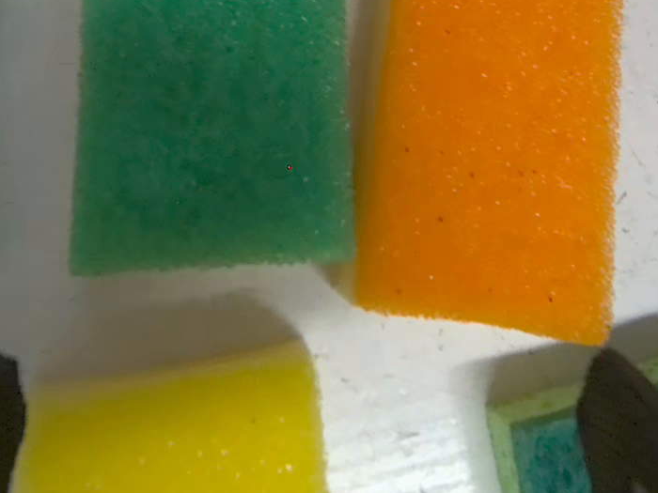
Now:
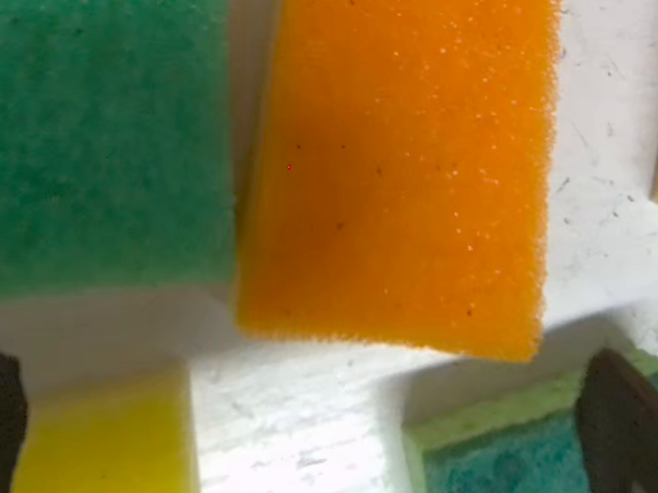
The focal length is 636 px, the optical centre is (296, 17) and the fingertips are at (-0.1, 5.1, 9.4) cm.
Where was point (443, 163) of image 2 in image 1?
[526, 170]
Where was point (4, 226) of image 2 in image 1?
[171, 208]
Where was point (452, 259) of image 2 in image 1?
[535, 252]
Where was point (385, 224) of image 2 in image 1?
[478, 220]
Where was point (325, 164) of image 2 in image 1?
[428, 166]
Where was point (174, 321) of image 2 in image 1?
[294, 300]
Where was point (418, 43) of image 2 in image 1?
[502, 67]
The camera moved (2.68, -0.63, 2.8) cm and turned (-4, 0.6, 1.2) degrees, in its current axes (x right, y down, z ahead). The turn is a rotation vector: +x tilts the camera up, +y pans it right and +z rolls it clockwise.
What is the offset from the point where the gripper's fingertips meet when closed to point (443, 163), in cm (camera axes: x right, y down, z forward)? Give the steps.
Same point in image 1: (526, 170)
Lens distortion: small
Without the rotation = (526, 170) rotated by (4, -0.6, -1.2) degrees = (518, 119)
Parallax in x = 518 − 443 = 75 px
Pixels from centre = 518 − 296 = 222 px
Depth = (focal length × move right − pixels from centre × move ahead) / parallax = (636 × 2.68 − 222 × 2.8) / 75 = (1704.48 − 621.6) / 75 = 1082.88 / 75 = 14.4 cm
Right of the camera ≈ 3.3 cm
Down from the camera ≈ 3.1 cm
From the fingertips = (right, down, depth) − fingertips = (3.3, 3.1, 14.4) − (-0.1, 5.1, 9.4) = (3.4, -2.0, 5.0) cm
Between the fingers? no
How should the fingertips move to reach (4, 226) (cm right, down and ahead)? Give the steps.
Same point in image 1: (171, 208)
Lens distortion: small
Without the rotation = (171, 208) rotated by (4, -0.6, -1.2) degrees = (170, 163)
Parallax in x = 170 − 4 = 166 px
Pixels from centre = 170 − 296 = -126 px
Depth = (focal length × move right − pixels from centre × move ahead) / parallax = (636 × 2.68 − (-126) × 2.8) / 166 = (1704.48 − (-352.8)) / 166 = 2057.28 / 166 = 12.4 cm
Right of the camera ≈ -5.7 cm
Down from the camera ≈ 3.8 cm
From the fingertips = (right, down, depth) − fingertips = (-5.7, 3.8, 12.4) − (-0.1, 5.1, 9.4) = (-5.6, -1.3, 3.0) cm
Between the fingers? no
